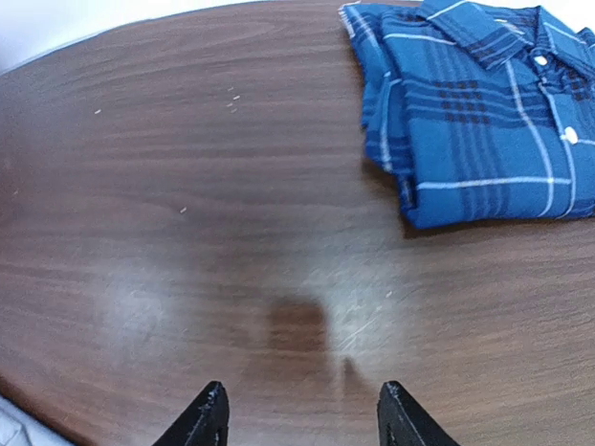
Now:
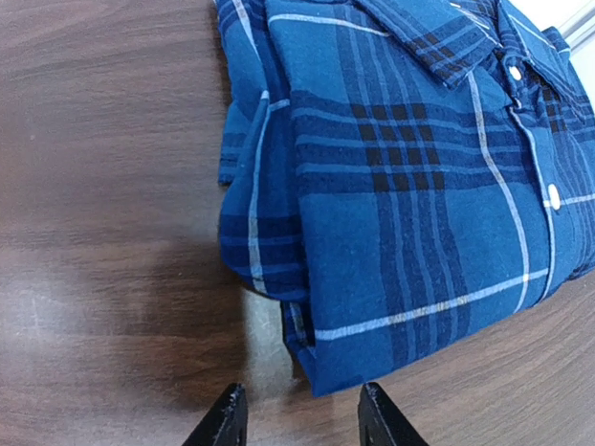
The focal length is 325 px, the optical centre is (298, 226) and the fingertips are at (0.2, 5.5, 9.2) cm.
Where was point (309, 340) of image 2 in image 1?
[414, 203]
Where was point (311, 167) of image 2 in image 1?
[413, 106]
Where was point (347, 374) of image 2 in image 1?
[436, 211]
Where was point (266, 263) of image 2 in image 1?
[391, 155]
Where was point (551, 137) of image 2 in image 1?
[572, 101]
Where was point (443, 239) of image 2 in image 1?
[490, 149]
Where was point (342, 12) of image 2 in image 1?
[426, 31]
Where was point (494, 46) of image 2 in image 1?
[525, 44]
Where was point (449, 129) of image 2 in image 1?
[493, 95]
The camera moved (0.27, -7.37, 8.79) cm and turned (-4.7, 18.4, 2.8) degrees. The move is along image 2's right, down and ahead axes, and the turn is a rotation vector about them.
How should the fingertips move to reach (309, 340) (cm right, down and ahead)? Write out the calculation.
Same point in image 1: (414, 203)
Lens distortion: small
With the camera's turn undone = (414, 203) rotated by (4.7, -18.4, -2.8) degrees = (304, 175)
Shift in y = 175 - 340 = -165 px
Pixels from centre = 175 - 226 = -51 px
Depth = (focal length * move down - pixels from centre * move ahead) / shift = (325 * (-7.37) - (-51) * 8.79) / (-165) = (-2395.25 - (-448.29)) / (-165) = -1946.96 / (-165) = 11.8 cm
Right of the camera ~ 0.4 cm
Down from the camera ~ 4.3 cm
From the fingertips = (right, down, depth) - fingertips = (0.4, 4.3, 11.8) - (0.2, 5.5, 9.2) = (0.2, -1.2, 2.6) cm
Between the fingers? no
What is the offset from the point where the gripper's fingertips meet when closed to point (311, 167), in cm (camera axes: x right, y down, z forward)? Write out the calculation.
Same point in image 1: (413, 106)
Lens distortion: too large to triangulate
Estimated depth ~ 10.4 cm
Right of the camera = (x - centre x) * depth / focal length = (311 - 298) * 10.4 / 325 = 0.4 cm
Down from the camera = (y - centre y) * depth / focal length = (167 - 226) * 10.4 / 325 = -1.9 cm
From the fingertips = (right, down, depth) - fingertips = (0.4, -1.9, 10.4) - (0.2, 5.5, 9.2) = (0.2, -7.4, 1.2) cm
Between the fingers? no
